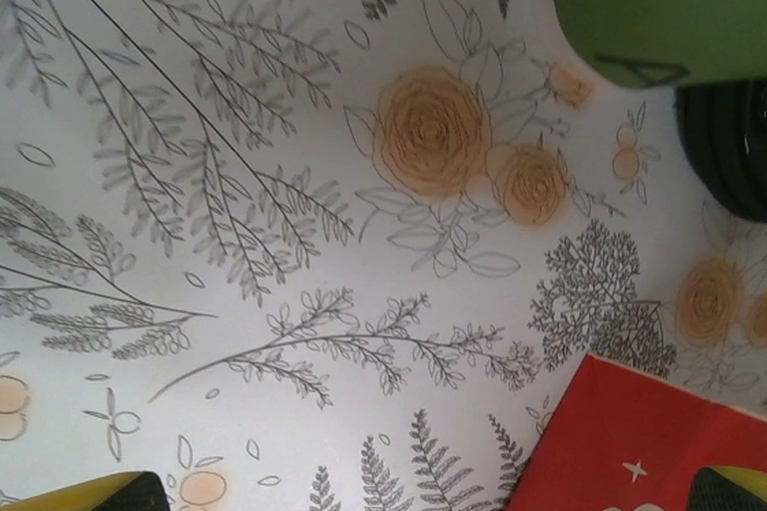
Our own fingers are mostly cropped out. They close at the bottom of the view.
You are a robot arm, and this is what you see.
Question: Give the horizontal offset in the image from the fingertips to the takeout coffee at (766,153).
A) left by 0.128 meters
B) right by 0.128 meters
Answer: B)

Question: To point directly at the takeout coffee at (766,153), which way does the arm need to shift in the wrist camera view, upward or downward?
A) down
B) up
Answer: B)

